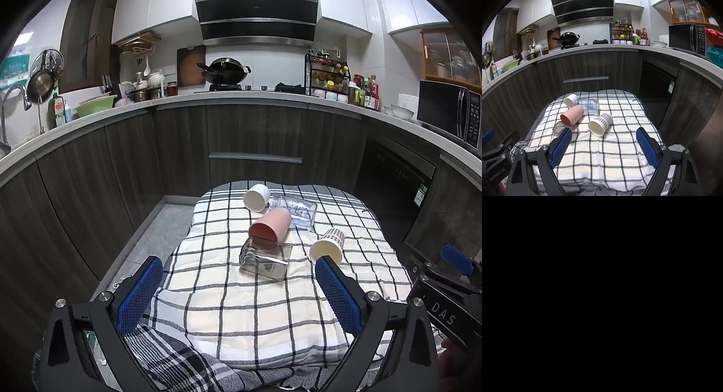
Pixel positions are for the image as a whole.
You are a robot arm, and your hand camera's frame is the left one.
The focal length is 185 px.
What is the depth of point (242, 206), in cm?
56.5
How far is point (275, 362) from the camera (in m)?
0.21
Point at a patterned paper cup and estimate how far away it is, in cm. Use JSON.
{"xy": [328, 246], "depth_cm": 33.9}
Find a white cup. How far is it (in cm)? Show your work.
Pixel: (256, 197)
Edges: (248, 209), (265, 186)
Apparent span = sqrt((265 - 248)**2 + (209 - 186)**2) = 29 px
Physical span ~ 8.5 cm
Distance from the camera = focal length * physical span / apparent span = 185 * 8.5 / 29 = 54.2 cm
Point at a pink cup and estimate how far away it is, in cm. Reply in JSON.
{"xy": [269, 225], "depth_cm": 37.9}
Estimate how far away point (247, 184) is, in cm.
68.7
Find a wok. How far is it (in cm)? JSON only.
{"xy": [225, 70], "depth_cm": 98.6}
